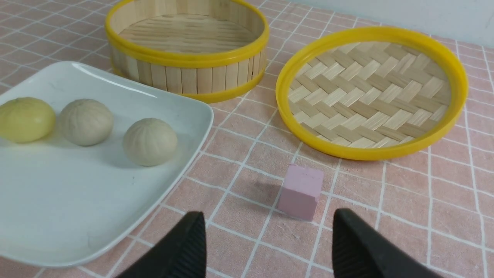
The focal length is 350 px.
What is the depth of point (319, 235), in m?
0.319
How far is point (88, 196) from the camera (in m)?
0.325
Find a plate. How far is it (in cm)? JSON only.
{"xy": [79, 196], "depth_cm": 32.5}
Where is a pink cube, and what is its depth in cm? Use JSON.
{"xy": [302, 183], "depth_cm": 31.8}
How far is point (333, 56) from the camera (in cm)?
50.4
